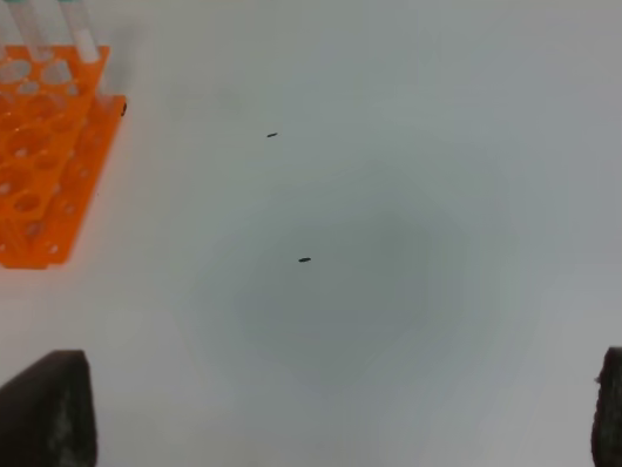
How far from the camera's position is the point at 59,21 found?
0.661 metres

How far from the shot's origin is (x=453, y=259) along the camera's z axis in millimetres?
451

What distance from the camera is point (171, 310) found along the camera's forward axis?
1.450 ft

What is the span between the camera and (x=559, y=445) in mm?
370

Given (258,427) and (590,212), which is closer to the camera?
(258,427)

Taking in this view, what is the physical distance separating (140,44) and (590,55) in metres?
0.383

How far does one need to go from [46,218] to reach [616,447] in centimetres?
41.9

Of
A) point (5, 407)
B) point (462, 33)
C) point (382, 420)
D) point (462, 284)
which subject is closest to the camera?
point (5, 407)

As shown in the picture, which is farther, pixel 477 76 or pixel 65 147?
pixel 477 76

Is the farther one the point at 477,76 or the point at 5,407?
the point at 477,76

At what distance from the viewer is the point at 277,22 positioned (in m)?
0.635

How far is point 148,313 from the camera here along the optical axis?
17.39 inches

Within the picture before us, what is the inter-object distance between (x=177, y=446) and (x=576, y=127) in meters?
0.356

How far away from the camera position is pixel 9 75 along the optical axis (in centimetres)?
50.2

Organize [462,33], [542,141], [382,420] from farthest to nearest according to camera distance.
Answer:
1. [462,33]
2. [542,141]
3. [382,420]

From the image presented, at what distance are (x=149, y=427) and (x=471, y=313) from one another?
19.6 cm

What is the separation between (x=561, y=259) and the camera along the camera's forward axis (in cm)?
44.4

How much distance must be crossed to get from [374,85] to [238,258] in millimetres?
199

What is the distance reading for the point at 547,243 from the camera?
1.487 ft

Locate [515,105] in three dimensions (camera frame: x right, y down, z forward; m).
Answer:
(0.157, -0.099, 0.541)

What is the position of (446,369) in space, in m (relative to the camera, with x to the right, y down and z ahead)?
(0.077, 0.077, 0.402)

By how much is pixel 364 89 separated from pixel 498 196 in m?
0.150

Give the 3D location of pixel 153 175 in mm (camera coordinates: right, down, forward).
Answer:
(-116, -43, 520)
